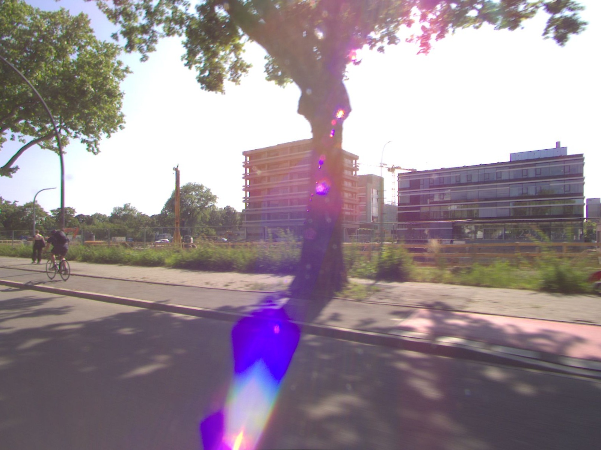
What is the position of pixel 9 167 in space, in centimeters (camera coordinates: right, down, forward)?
(-2011, -381, 2532)

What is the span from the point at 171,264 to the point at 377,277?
970 centimetres

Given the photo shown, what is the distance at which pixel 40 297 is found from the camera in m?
9.59

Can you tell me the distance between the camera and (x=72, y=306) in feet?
27.6

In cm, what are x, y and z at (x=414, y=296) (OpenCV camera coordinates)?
(258, 156, 836)

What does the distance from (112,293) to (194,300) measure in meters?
2.77

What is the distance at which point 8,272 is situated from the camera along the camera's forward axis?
50.0 ft

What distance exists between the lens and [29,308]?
8167mm

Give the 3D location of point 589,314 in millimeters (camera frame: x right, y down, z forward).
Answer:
(5207, 1550, 6688)

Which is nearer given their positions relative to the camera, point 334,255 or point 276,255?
point 334,255

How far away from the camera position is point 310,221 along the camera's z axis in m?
9.04

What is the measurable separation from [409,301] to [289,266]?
6.26 metres

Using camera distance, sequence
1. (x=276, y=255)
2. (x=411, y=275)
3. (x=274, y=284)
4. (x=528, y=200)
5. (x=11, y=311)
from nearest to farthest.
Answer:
(x=11, y=311) < (x=274, y=284) < (x=411, y=275) < (x=276, y=255) < (x=528, y=200)

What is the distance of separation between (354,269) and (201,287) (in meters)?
5.03

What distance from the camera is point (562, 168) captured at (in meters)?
79.5

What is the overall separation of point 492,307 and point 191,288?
24.5 ft

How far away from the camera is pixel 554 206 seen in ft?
246

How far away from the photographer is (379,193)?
12574 millimetres

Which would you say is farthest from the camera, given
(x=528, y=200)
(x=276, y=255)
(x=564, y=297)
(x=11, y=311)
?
(x=528, y=200)

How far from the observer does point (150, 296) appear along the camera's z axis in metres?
9.15

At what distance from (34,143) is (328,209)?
27089 millimetres

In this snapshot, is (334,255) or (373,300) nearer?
(373,300)

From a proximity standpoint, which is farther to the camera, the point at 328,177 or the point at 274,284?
the point at 274,284
